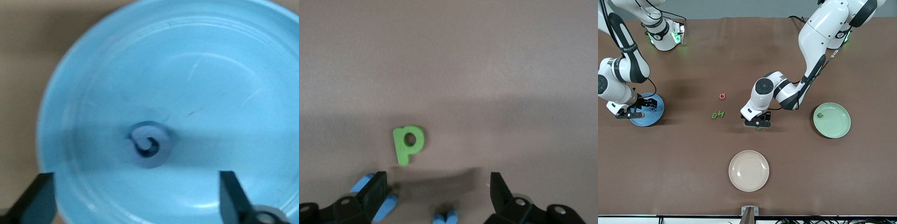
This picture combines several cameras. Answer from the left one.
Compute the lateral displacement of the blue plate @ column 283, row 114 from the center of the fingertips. 9.4 cm to the right
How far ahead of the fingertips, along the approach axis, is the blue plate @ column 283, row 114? 4.1 cm
